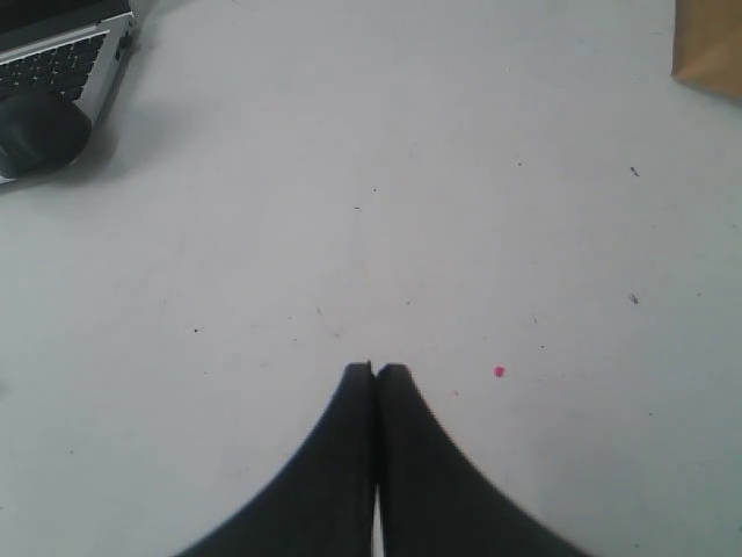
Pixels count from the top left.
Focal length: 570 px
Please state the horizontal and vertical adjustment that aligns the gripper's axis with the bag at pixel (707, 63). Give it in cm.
17.0 centimeters right, then 5.9 centimeters up

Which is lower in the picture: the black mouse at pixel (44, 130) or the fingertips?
The fingertips

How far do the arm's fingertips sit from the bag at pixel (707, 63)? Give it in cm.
Approximately 27.5 centimeters

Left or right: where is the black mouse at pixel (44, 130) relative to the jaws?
Left

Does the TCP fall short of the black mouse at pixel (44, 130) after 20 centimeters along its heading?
Yes

